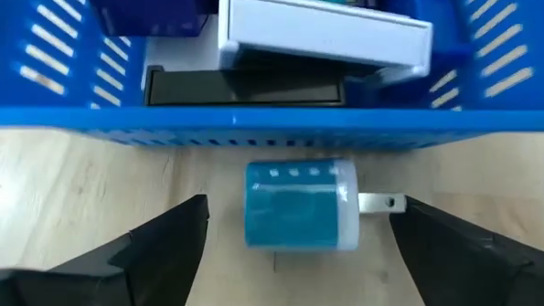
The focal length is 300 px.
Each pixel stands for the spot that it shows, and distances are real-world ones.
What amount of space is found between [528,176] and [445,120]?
8.4 cm

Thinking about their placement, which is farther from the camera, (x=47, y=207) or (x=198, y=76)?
(x=47, y=207)

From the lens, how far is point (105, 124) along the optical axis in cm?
6.9

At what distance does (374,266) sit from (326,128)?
0.07 metres

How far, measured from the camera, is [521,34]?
79mm

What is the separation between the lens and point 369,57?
8.5 cm

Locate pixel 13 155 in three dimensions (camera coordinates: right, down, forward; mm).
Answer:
(-111, 1, 126)

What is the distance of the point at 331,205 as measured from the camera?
88 millimetres

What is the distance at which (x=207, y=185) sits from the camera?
12.1cm

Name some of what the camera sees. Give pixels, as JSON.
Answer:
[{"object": "blue slotted plastic basket", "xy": [272, 131]}]

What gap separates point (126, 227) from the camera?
117 millimetres

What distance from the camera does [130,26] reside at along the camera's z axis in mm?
105

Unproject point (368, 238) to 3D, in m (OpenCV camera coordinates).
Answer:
(0.037, 0.033, 0.114)

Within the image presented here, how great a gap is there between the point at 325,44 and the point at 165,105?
0.166 ft

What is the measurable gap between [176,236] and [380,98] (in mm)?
93

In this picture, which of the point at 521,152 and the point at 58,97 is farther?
the point at 521,152

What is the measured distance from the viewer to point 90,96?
0.10 m

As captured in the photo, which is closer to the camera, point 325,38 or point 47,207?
point 325,38
